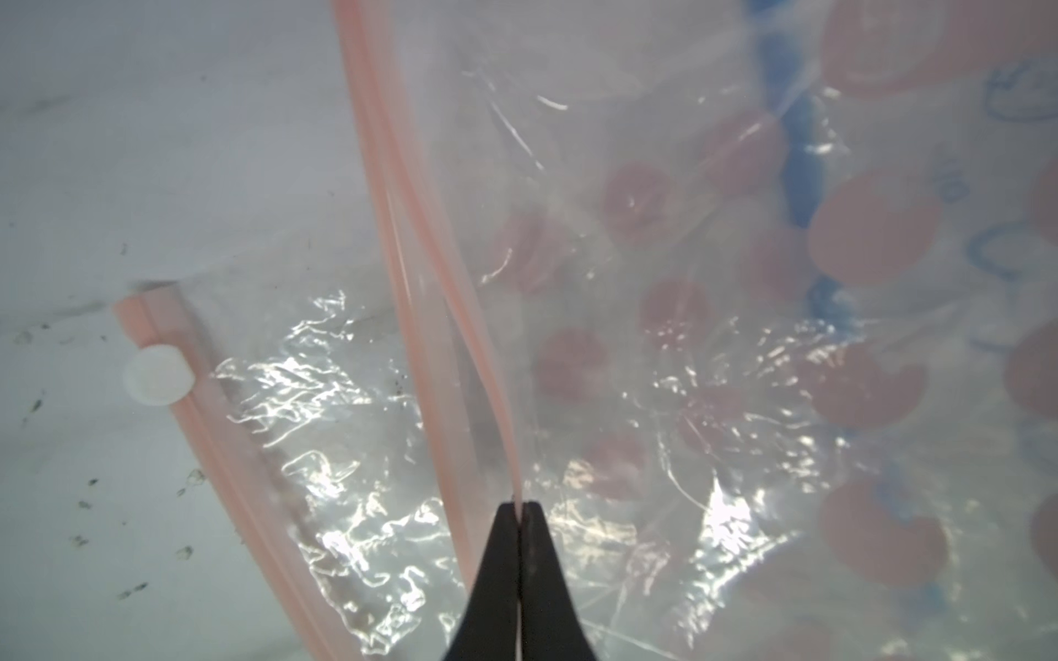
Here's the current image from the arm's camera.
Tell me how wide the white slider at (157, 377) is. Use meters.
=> The estimated width of the white slider at (157, 377) is 0.018m.
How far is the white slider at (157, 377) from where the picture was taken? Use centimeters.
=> The z-distance from the camera to the white slider at (157, 377) is 10.7cm.
